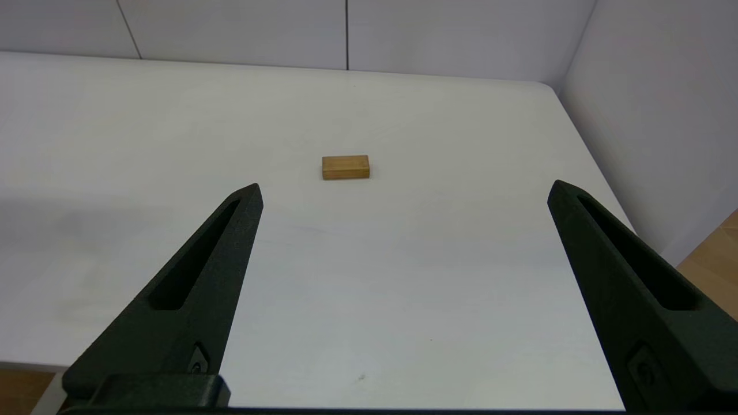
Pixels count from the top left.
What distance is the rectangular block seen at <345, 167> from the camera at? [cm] 45.0cm
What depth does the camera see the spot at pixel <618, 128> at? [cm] 49.3cm
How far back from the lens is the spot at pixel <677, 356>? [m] 0.068m
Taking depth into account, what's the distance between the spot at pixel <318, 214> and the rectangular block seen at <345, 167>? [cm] 7.3cm
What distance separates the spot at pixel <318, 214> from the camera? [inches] 16.2in
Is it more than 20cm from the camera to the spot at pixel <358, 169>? Yes
